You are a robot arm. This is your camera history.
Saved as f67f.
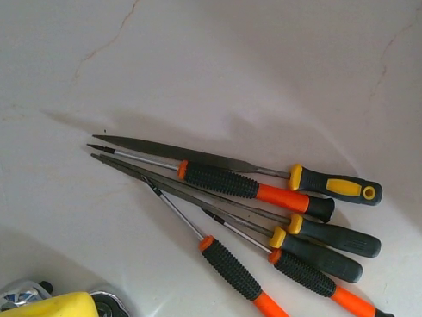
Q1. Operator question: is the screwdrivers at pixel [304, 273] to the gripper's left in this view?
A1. Nope

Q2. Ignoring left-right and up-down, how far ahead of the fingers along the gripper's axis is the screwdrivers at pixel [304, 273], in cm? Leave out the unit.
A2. 9.0

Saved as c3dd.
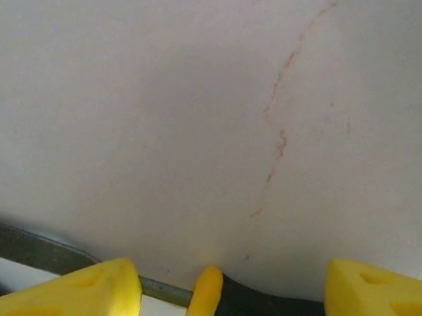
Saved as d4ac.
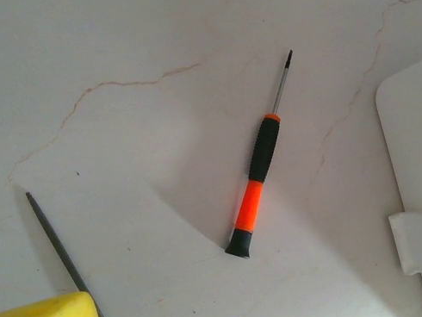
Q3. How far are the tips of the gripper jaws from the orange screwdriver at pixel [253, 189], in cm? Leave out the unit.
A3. 12.6

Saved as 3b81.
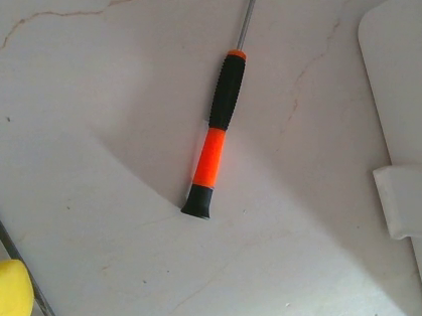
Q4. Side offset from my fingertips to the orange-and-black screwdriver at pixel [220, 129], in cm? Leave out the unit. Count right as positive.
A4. -0.4

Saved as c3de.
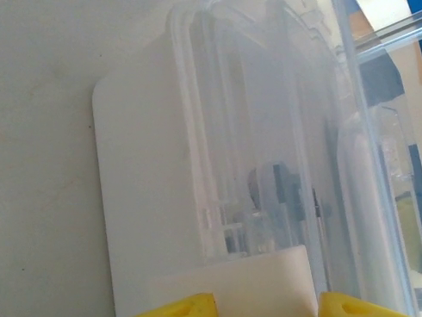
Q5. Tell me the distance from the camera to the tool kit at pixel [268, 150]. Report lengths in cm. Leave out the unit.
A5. 12.4

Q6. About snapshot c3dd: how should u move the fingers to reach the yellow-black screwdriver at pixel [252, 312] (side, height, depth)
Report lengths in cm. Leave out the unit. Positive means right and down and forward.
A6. (0.6, 0.9, -0.1)

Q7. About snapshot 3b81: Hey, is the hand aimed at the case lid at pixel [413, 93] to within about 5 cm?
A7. Nope

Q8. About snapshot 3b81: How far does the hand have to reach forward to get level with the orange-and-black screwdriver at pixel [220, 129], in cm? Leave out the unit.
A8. 12.7

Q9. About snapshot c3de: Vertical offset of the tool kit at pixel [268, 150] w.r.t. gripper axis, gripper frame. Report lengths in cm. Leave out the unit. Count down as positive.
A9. -2.9

